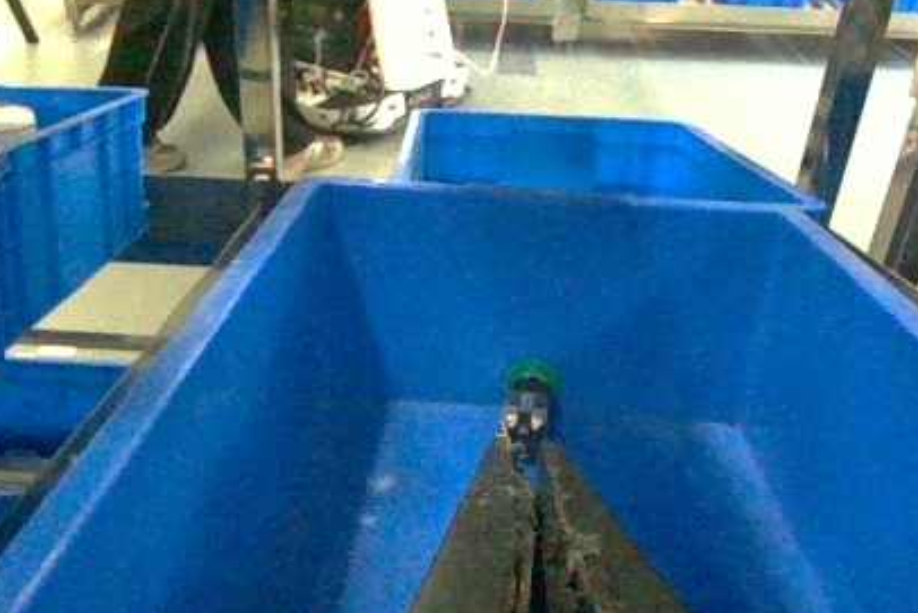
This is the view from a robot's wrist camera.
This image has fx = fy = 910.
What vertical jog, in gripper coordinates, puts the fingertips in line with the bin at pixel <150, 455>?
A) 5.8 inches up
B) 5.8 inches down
B
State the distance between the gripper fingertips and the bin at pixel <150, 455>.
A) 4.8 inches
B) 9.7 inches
B
